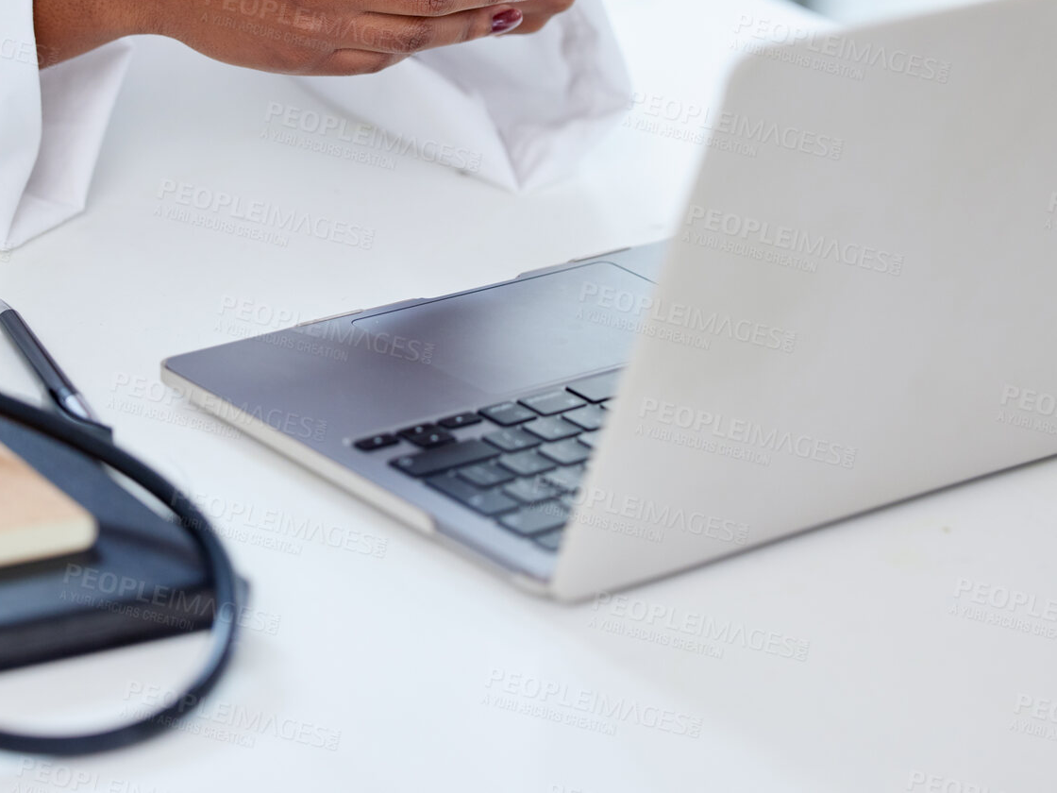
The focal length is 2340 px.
[request] Which is more close to camera, the black pen at (42, 362) or point (276, 609)?
[reply] point (276, 609)
[request] Which is more close to camera, point (597, 123) or point (931, 544)?
[reply] point (931, 544)
[request] What's the depth to the laptop keyboard at (510, 454)? Answer in m. Number only.
[reply] 0.818
[request] Check: point (880, 450) nearer than 2m to camera? True or false?
[reply] true
